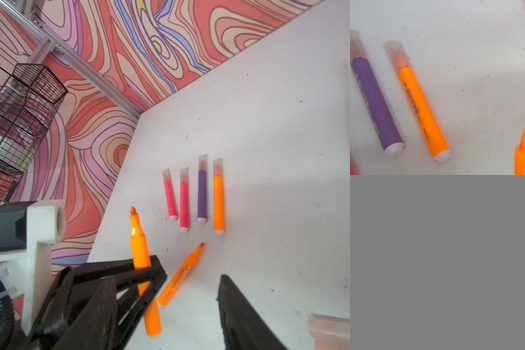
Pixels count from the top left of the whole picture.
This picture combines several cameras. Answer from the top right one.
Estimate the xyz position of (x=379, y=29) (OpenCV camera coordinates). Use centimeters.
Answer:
(-5.8, -6.2, 30.7)

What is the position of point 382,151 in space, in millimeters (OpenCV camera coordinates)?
(-44, 54, 239)

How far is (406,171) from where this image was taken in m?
0.229

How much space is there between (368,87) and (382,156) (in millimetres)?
63

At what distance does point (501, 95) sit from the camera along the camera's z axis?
0.262 metres

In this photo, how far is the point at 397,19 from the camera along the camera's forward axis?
0.315 meters

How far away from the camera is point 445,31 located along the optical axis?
308 millimetres

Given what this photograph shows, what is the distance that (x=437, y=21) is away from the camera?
1.033 ft

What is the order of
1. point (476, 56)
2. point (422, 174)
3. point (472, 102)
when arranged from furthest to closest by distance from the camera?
point (476, 56)
point (472, 102)
point (422, 174)

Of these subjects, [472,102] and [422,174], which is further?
[472,102]

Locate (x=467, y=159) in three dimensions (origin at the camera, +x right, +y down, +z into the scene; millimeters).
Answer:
(29, 67, 230)

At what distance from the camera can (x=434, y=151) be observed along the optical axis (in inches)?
8.87

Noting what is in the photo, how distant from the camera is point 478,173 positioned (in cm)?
22.3

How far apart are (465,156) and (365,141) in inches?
3.46

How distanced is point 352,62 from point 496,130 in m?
0.155

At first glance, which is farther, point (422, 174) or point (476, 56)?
point (476, 56)

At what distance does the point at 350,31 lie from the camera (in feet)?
0.987

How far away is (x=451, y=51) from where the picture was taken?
0.960 ft

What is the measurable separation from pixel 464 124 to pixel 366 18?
0.538 ft

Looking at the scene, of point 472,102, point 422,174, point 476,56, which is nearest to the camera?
point 422,174

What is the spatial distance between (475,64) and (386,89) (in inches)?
3.82

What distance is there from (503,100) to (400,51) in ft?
0.406
